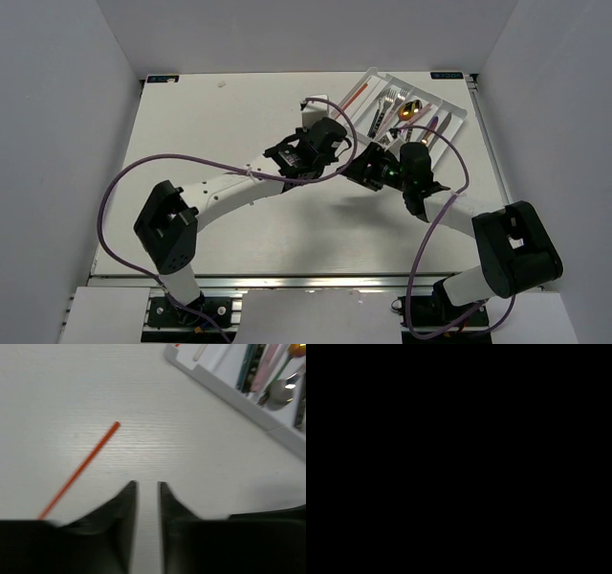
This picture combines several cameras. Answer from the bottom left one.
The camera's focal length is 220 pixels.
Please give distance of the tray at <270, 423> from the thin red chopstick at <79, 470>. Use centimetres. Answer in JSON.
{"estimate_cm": 29.2}

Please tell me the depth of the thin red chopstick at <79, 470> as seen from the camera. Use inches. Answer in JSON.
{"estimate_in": 11.9}

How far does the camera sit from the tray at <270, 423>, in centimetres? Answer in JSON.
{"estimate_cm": 33.0}

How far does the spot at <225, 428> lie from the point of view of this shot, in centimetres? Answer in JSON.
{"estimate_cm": 34.0}

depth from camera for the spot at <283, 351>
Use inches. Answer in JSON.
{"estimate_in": 14.3}

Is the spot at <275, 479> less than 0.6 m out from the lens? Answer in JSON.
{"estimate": true}

